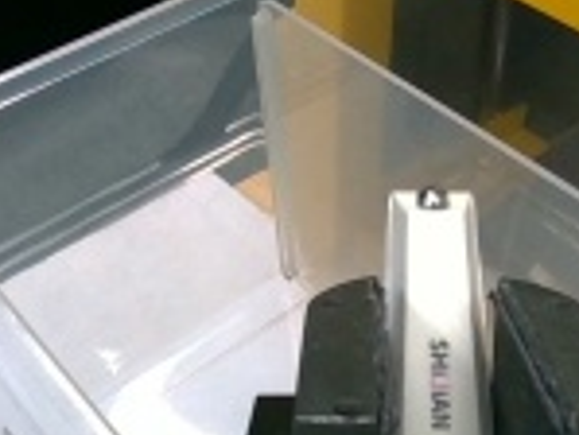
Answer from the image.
In this photo, does point x=355, y=269 lie less than 9 centimetres from the point the shot was taken from? -> no
depth of point x=83, y=266
(in cm) Number only. -> 16.7
how far away is point x=421, y=180 from the camera in this shot
(in cm) Number only. -> 14.3
How far is point x=526, y=184 away from point x=29, y=367? (in cm) Number only. -> 7.1
